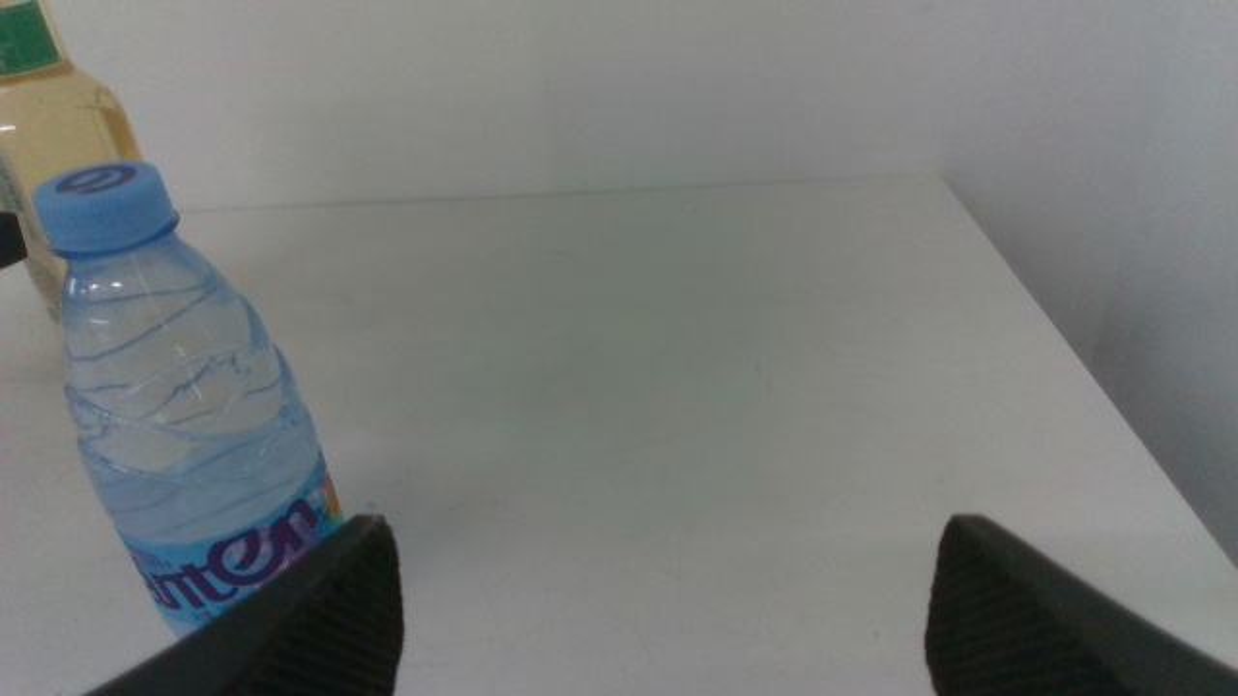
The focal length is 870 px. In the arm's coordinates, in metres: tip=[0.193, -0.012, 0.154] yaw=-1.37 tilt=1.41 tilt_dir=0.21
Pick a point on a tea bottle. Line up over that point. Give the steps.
Tea bottle: at (58, 116)
Going straight down, the gripper lands: below the image
Offset right in the image ≈ -0.262 m
Offset up in the image ≈ 0.306 m
Image right, in the arm's axes = (cos(yaw), sin(yaw)) = (cos(-1.37), sin(-1.37)) = (0.199, -0.980)
Image up, in the arm's axes = (-sin(yaw), cos(yaw)) = (0.980, 0.199)
Move = offset right × image right + offset up × image up = -0.262 × (0.199, -0.980) + 0.306 × (0.980, 0.199) = (0.248, 0.318) m
Target = tip + move = (0.193, -0.012) + (0.248, 0.318) = (0.441, 0.306) m
Length of the move = √(0.248² + 0.318²) = 0.403 m
Lined up already (within 0.02 m)? 0.403 ≥ 0.02, so no
